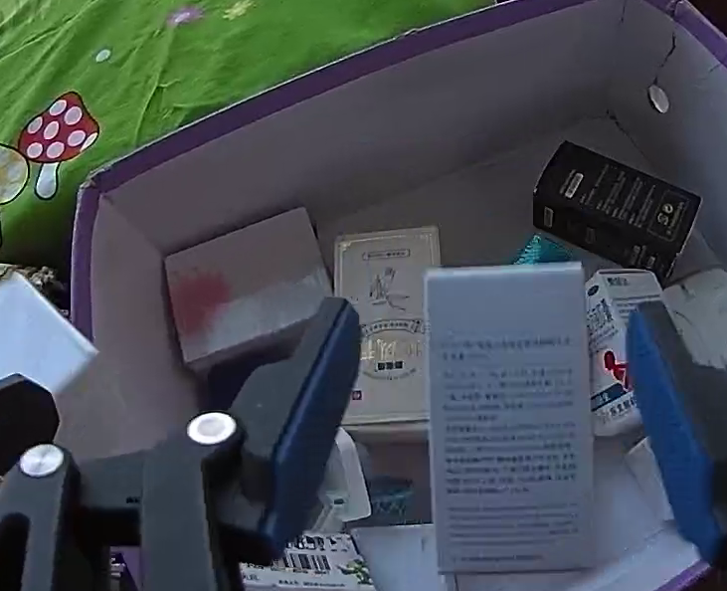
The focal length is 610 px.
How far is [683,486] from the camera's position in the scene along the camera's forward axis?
0.076 m

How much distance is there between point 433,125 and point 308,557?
0.731 feet

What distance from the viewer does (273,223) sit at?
1.081 feet

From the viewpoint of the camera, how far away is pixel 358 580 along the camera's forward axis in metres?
0.235

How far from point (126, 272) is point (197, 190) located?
0.055m

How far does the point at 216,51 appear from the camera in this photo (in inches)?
11.71

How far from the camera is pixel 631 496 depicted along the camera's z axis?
0.875 feet

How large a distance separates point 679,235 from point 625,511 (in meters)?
0.141

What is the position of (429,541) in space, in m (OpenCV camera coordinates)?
(0.023, 0.109, 0.253)

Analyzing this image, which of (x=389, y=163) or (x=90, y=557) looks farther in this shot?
(x=389, y=163)

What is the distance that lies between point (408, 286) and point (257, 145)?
98mm

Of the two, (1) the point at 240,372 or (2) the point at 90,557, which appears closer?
(2) the point at 90,557

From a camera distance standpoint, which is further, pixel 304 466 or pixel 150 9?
pixel 150 9

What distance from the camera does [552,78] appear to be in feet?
1.013

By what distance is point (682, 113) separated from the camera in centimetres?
28.0

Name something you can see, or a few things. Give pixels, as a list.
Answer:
- flat grey-white printed carton (511, 413)

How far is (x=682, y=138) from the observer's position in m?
0.289

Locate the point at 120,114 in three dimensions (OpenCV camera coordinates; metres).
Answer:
(-0.131, -0.086, 0.294)
